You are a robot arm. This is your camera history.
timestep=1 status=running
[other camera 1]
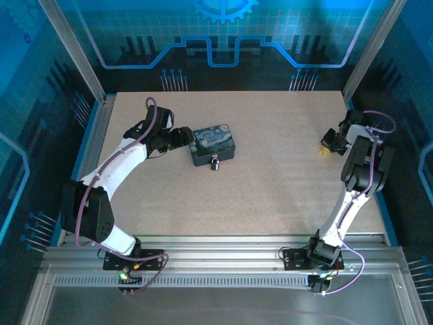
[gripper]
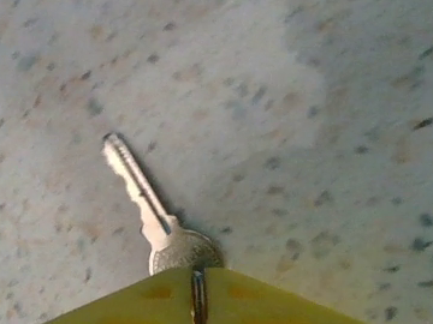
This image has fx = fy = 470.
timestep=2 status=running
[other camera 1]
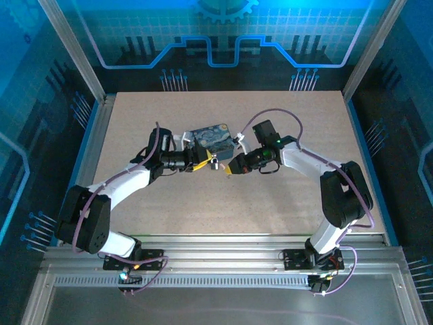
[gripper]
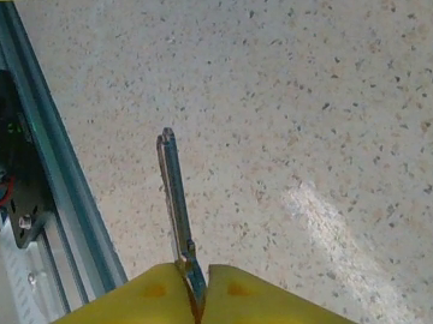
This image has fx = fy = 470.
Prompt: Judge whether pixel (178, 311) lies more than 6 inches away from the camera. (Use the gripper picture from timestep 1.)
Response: No

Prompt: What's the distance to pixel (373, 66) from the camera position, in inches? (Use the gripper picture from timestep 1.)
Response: 3.2

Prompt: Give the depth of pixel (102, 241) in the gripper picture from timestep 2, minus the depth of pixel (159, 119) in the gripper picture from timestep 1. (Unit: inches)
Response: 10.3

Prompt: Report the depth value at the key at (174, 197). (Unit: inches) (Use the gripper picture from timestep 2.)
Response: 3.7

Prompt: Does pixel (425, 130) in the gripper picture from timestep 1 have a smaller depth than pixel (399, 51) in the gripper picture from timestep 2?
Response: Yes

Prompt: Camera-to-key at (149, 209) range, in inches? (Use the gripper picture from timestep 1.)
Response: 4.0

